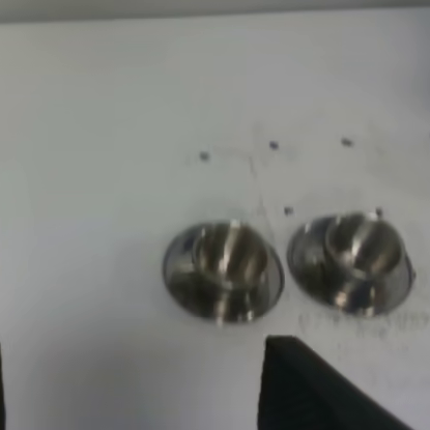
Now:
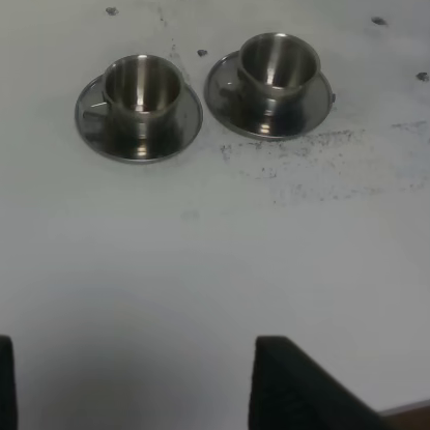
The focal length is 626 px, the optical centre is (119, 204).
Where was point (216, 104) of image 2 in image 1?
[298, 269]
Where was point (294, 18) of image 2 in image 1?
[382, 183]
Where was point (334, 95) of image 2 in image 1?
[414, 274]
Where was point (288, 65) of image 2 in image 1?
[373, 249]
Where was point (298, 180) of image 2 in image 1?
[373, 363]
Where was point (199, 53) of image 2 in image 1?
[285, 210]
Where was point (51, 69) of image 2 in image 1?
[145, 213]
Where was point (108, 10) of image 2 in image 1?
[201, 155]
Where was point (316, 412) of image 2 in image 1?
on the gripper
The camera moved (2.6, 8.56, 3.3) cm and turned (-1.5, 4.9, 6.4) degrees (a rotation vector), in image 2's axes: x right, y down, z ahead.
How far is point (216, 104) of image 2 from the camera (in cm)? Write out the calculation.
In image 1: (298, 269)
Lens distortion: small
With the camera's turn undone = (298, 269) rotated by (1.5, -4.9, -6.4) degrees = (246, 234)
Shift in y = 234 − 104 = 130 px
Pixels from centre = 234 − 204 = 30 px
Depth = (focal length × move down − pixels from centre × move ahead) / shift = (626 × 8.56 − 30 × 3.3) / 130 = (5358.56 − 99) / 130 = 5259.56 / 130 = 40.5 cm
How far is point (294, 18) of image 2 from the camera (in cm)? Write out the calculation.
In image 1: (382, 183)
Lens distortion: small
With the camera's turn undone = (382, 183) rotated by (1.5, -4.9, -6.4) degrees = (317, 142)
Shift in y = 142 − 18 = 124 px
Pixels from centre = 142 − 204 = -62 px
Depth = (focal length × move down − pixels from centre × move ahead) / shift = (626 × 8.56 − (-62) × 3.3) / 124 = (5358.56 − (-204.6)) / 124 = 5563.16 / 124 = 44.9 cm
